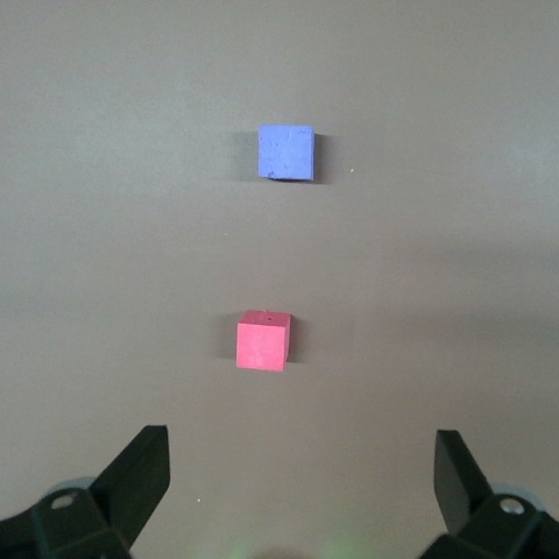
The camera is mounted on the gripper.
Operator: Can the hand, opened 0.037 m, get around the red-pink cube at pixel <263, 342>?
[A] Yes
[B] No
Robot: B
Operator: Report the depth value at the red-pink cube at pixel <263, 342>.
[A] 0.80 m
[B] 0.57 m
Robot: B
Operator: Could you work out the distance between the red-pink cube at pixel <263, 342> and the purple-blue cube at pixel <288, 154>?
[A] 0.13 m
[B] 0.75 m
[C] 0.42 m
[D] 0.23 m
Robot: D
